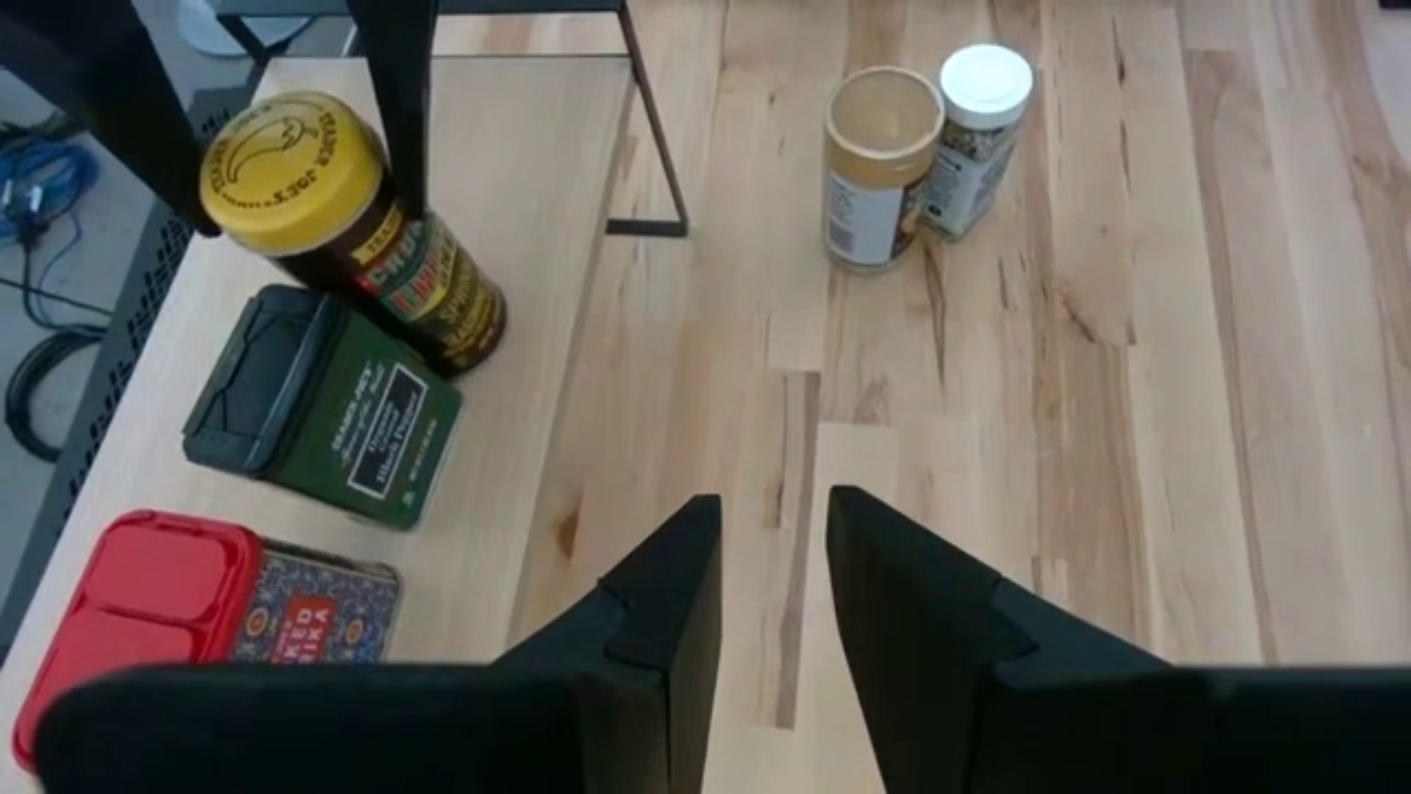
The lid located at (292, 164) less wide than 12 centimetres? Answer yes or no. Answer: Yes
How wide is the tan-lidded jar located at (885, 122), for grasping purposes? Round it. Answer: About 5 centimetres
How much length does the tan-lidded jar located at (885, 122) have? Round it. Answer: About 11 centimetres
Find the distance between the tan-lidded jar located at (885, 122) and the camera. Round it. Answer: About 35 centimetres
Please tell me whether the white-lidded jar located at (986, 73) or the lid located at (292, 164) is farther from the camera. Answer: The white-lidded jar
